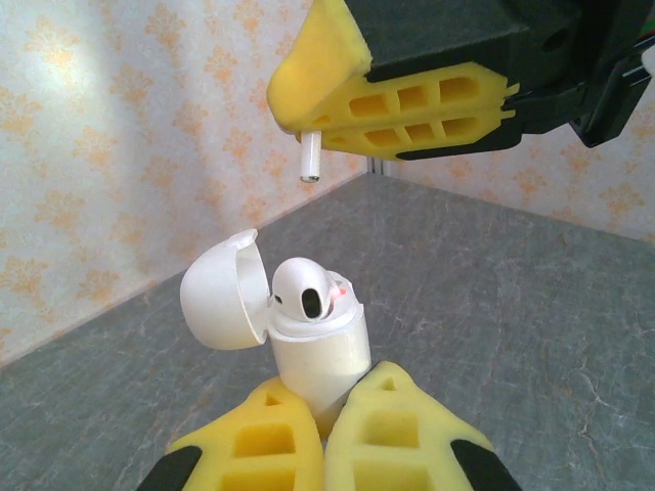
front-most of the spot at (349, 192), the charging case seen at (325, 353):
The charging case seen at (325, 353).
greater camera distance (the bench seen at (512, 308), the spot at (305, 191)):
The spot at (305, 191).
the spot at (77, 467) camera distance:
385 mm.
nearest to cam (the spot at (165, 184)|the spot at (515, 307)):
The spot at (515, 307).
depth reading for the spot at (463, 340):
471 mm.
